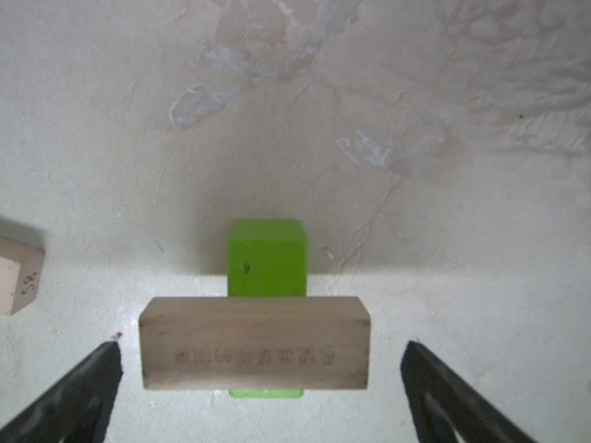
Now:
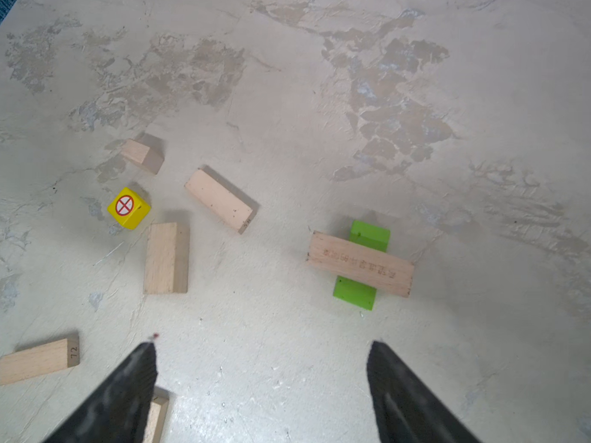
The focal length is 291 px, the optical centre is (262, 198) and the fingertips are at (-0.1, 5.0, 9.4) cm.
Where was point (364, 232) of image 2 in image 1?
[255, 261]
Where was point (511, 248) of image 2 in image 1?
[513, 169]
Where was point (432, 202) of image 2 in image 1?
[374, 121]
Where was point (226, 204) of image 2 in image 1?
out of view
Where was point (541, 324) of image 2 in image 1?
[554, 277]
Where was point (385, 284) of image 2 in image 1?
[319, 380]
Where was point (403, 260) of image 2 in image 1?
[345, 321]
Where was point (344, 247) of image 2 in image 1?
[218, 333]
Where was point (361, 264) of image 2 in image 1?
[261, 357]
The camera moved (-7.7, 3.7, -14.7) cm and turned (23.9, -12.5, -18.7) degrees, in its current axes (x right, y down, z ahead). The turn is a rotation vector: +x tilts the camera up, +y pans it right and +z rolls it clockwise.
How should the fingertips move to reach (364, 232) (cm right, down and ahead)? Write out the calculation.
In image 1: (255, 261)
Lens distortion: small
Without the rotation = (255, 261) rotated by (-23.9, 12.5, 18.7) degrees = (277, 414)
Shift in y = 414 - 232 = 182 px
Pixels from centre = 414 - 198 = 216 px
Depth = (focal length * move down - pixels from centre * move ahead) / shift = (291 * 3.7 - 216 * (-14.7)) / 182 = (1076.7 - (-3175.2)) / 182 = 4251.9 / 182 = 23.4 cm
Right of the camera = (x - centre x) * depth / focal length = (364 - 262) * 23.4 / 291 = 8.2 cm
Down from the camera = (y - centre y) * depth / focal length = (232 - 198) * 23.4 / 291 = 2.7 cm
Offset = (right, down, depth) - fingertips = (8.2, 2.7, 23.4) - (-0.1, 5.0, 9.4) = (8.3, -2.3, 14.0) cm
Between the fingers? no
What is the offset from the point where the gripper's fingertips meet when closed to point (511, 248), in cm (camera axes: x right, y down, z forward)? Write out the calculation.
In image 1: (513, 169)
Lens distortion: small
Without the rotation = (513, 169) rotated by (-23.9, 12.5, 18.7) degrees = (671, 438)
Shift in y = 438 - 248 = 190 px
Pixels from centre = 438 - 198 = 240 px
Depth = (focal length * move down - pixels from centre * move ahead) / shift = (291 * 3.7 - 240 * (-14.7)) / 190 = (1076.7 - (-3528)) / 190 = 4604.7 / 190 = 24.2 cm
Right of the camera ≈ 20.8 cm
Down from the camera ≈ 3.9 cm
Offset = (right, down, depth) - fingertips = (20.8, 3.9, 24.2) - (-0.1, 5.0, 9.4) = (20.9, -1.1, 14.8) cm
Between the fingers? no
